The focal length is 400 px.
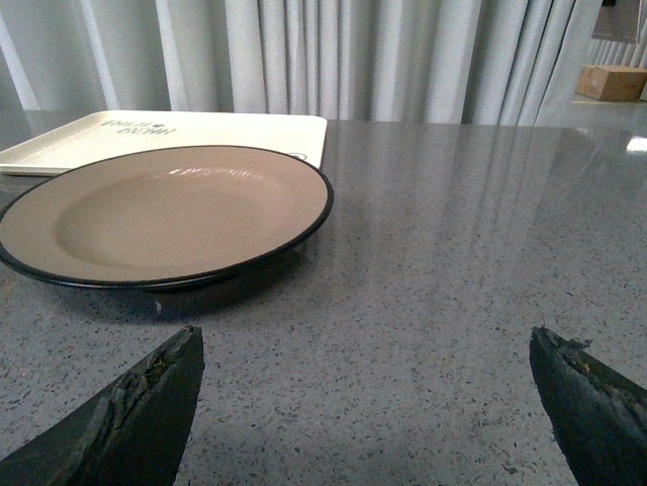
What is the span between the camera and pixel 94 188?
0.324 metres

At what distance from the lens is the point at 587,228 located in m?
0.369

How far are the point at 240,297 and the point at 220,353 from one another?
5.1 centimetres

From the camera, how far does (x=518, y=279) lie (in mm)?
293

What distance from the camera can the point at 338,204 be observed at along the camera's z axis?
40.4cm

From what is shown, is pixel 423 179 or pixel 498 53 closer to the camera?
pixel 423 179

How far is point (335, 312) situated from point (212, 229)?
0.119 meters

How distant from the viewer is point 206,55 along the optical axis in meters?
0.674

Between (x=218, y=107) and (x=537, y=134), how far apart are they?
1.796ft

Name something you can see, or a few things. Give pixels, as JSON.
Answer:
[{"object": "wooden block", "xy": [614, 82]}]

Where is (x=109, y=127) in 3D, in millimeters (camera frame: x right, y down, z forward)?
(-343, -194, 640)

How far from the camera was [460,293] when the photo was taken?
0.912 feet

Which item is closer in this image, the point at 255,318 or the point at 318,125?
the point at 255,318

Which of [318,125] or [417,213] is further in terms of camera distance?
[318,125]

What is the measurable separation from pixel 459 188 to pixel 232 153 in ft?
0.810

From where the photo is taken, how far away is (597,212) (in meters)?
0.399

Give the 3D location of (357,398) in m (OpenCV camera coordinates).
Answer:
(0.017, 0.075, 0.199)

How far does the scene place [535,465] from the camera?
171 millimetres
